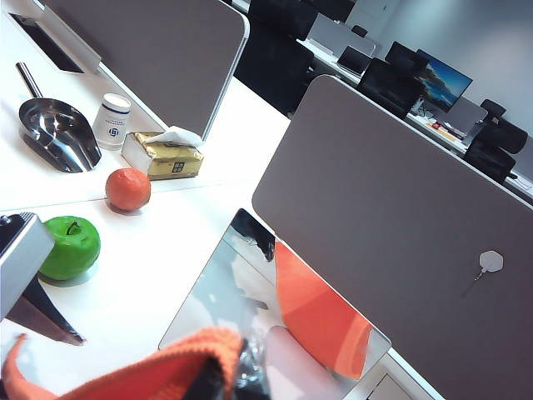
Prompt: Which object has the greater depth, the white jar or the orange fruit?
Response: the white jar

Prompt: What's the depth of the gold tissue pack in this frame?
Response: about 30.4 inches

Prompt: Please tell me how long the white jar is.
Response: about 4.4 inches

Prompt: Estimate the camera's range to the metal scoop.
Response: about 27.9 inches

